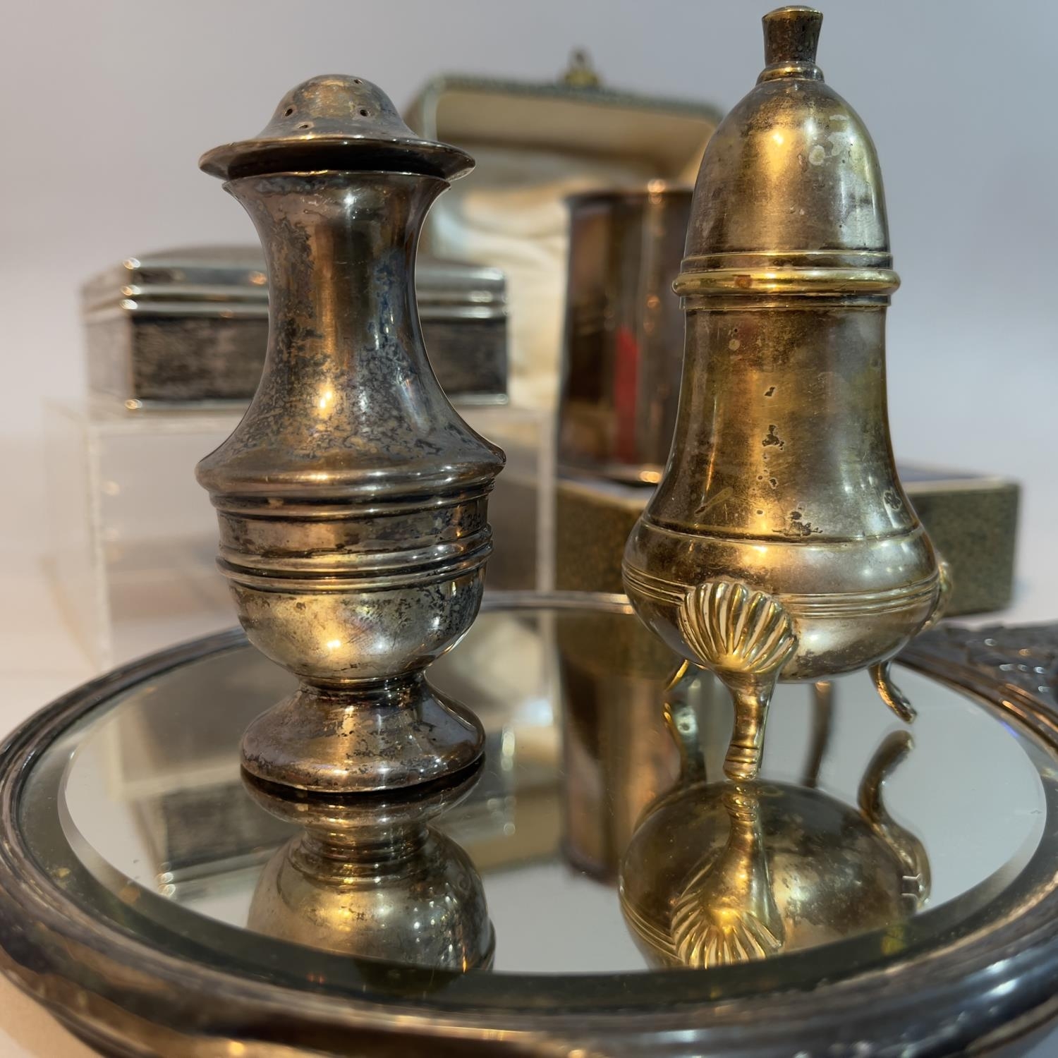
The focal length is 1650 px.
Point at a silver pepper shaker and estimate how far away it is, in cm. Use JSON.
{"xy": [351, 452], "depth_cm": 18.3}
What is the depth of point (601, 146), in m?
0.443
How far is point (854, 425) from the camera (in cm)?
19.5
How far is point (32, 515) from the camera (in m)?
0.451
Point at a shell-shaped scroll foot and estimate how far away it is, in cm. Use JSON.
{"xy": [738, 657], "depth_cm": 19.1}
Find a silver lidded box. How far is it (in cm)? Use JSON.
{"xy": [228, 326], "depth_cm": 32.0}
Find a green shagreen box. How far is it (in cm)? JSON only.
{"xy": [933, 494], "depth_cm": 32.3}
